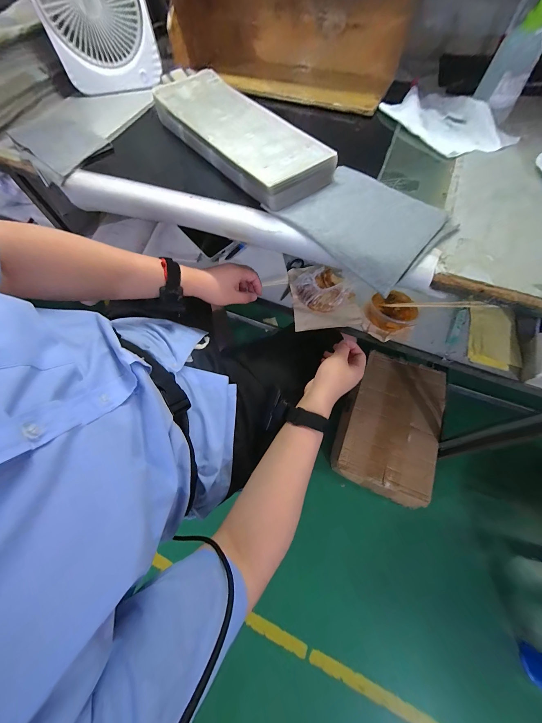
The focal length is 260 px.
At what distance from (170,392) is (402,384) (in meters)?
0.84

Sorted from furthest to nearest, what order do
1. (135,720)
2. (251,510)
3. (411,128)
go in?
(411,128) > (251,510) > (135,720)

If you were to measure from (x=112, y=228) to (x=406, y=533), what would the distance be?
51.08 inches

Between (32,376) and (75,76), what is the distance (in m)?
0.75

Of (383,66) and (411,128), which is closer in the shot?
(411,128)

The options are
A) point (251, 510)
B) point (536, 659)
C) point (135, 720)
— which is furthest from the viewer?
point (536, 659)

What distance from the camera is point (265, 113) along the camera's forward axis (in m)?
0.44

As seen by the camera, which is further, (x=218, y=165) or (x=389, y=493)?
(x=389, y=493)

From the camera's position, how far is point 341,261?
0.35 metres

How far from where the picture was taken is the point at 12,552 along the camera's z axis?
150mm

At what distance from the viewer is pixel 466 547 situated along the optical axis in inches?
33.58

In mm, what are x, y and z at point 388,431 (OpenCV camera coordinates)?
(399, 239, 888)

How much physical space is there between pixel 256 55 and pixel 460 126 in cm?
49.9

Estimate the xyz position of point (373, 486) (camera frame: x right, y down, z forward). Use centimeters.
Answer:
(34.0, 41.6, 86.6)

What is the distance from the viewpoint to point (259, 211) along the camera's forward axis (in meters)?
0.38

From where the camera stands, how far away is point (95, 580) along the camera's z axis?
168 millimetres

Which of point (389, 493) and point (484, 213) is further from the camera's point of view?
point (389, 493)

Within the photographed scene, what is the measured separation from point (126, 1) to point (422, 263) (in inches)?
30.09

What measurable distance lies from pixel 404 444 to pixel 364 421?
0.14m

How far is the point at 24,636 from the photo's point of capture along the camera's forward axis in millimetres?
135

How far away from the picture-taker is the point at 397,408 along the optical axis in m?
0.89

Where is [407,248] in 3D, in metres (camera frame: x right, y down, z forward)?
(0.177, -0.147, 0.338)

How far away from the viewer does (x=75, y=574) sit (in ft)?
0.54
